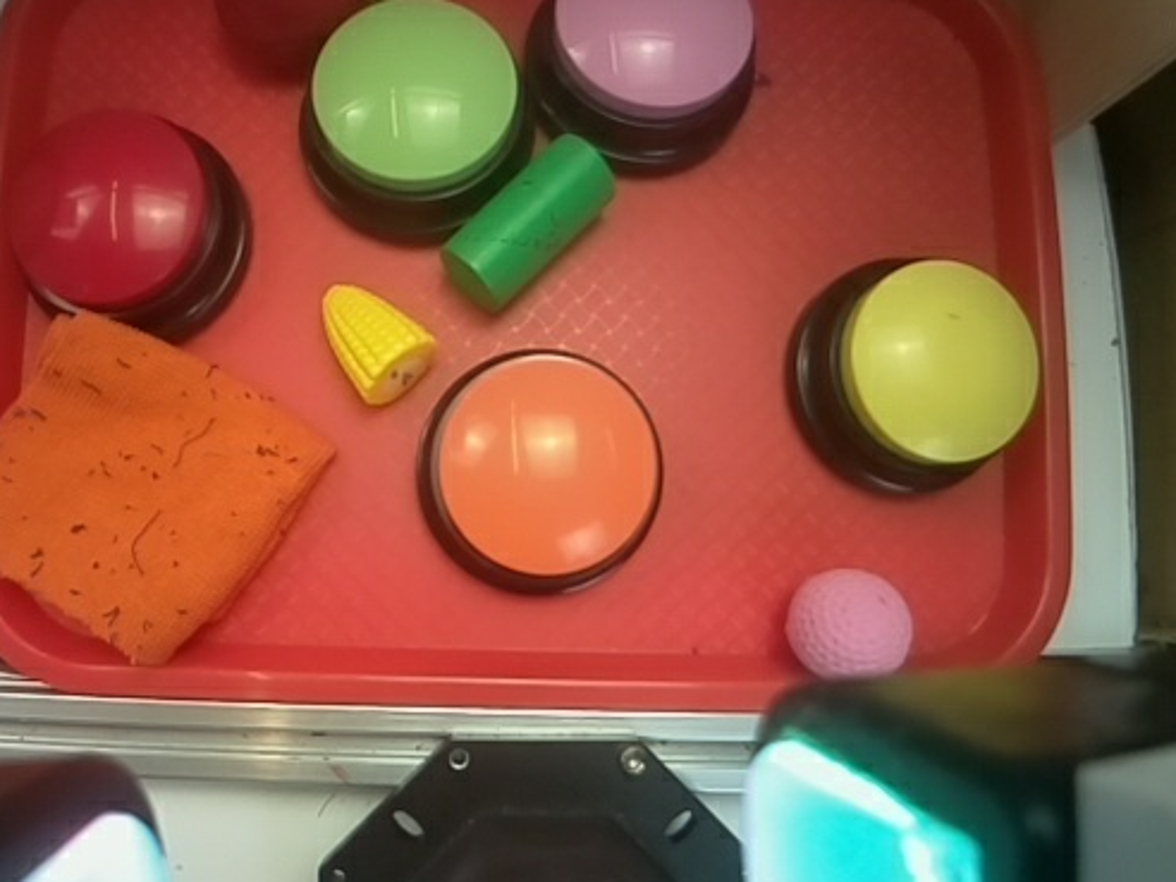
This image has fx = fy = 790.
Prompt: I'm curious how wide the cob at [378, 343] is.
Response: 2.8 cm

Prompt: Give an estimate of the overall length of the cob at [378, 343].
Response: 4.3 cm

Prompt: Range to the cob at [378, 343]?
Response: 25.9 cm

